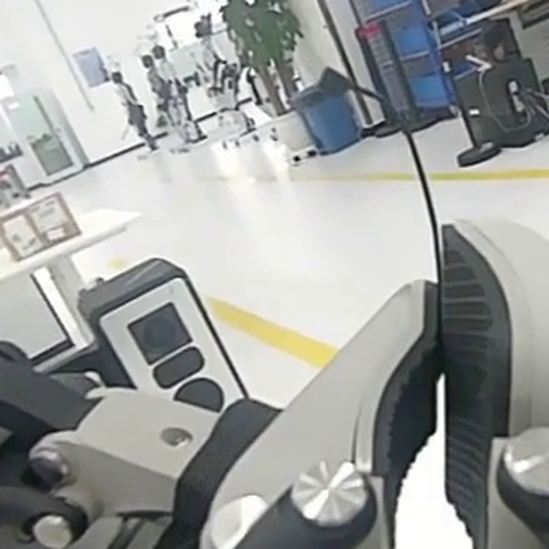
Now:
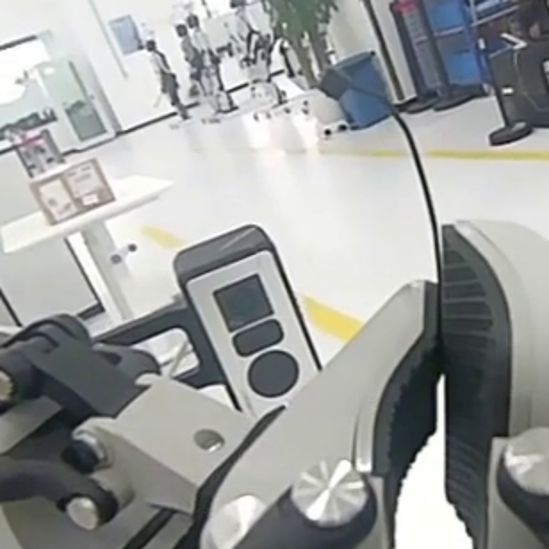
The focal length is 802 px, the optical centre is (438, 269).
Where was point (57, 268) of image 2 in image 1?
[24, 304]
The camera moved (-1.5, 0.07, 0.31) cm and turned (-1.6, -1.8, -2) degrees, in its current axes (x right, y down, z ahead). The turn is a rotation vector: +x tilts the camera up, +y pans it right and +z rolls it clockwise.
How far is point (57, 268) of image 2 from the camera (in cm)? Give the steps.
Match in image 1: (24, 304)
Lens distortion: small
Without the rotation = (24, 304) rotated by (1.6, 1.8, 2) degrees = (55, 267)
Parallax in x = 55 − 57 = -2 px, too small to triangulate
Depth ≈ 339.3 cm
